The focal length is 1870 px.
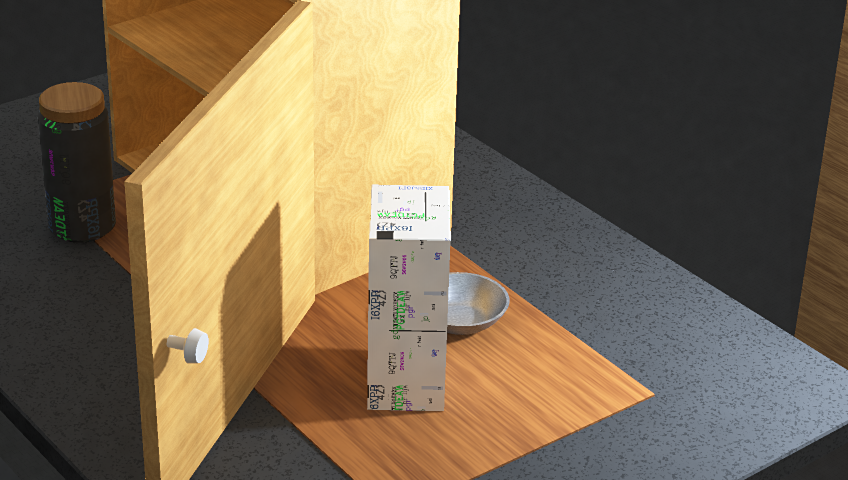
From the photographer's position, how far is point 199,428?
1.562m

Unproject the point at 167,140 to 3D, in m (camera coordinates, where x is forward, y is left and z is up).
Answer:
(1.411, 0.194, 0.075)

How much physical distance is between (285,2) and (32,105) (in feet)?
1.116

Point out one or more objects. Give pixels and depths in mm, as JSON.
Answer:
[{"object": "box", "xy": [408, 297], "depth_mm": 1586}]

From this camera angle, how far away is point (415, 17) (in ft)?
5.677

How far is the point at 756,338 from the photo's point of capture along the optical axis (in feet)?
5.782

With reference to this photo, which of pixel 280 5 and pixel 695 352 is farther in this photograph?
pixel 280 5

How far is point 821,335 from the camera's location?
3139 mm

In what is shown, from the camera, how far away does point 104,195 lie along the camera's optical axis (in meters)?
1.854

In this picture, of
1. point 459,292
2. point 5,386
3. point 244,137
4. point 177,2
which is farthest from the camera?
point 177,2

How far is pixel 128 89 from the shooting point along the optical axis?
198.4cm

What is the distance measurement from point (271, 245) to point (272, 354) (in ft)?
0.380

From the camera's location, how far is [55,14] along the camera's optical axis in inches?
170.80

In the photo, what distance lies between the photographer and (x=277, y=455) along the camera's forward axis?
5.235 ft

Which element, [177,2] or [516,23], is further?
[516,23]

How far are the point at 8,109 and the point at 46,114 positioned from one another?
0.330 meters

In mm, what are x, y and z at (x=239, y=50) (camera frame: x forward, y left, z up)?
(1891, 187, 192)

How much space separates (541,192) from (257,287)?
1.489ft
